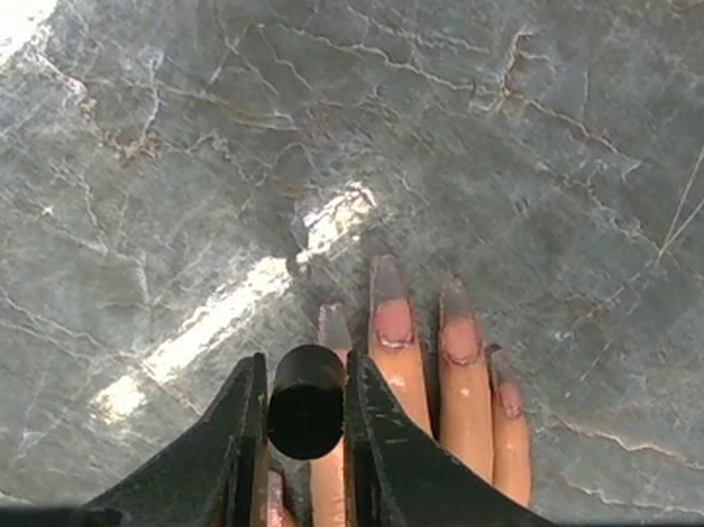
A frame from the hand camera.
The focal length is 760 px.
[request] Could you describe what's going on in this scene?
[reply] A dark gripper is holding a black, rounded object above a grey, marble-patterned surface. Beneath it, a hand that looks artificial lies with its fingers pointing up the picture, and bright light reflects off the surface.
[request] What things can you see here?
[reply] Gripper jaws, a black cylindrical object, a hand, a marbled surface
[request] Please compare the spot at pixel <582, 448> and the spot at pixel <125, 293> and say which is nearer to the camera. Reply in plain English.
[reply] Going with the spot at pixel <125, 293>.
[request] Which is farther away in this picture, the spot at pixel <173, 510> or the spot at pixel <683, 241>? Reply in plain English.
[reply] The spot at pixel <683, 241>, it's more distant.
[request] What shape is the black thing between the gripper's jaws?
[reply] It looks like a short cylinder with a rounded outline.
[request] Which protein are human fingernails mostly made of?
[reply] Keratin
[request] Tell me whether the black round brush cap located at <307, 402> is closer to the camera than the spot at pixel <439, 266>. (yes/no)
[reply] Yes
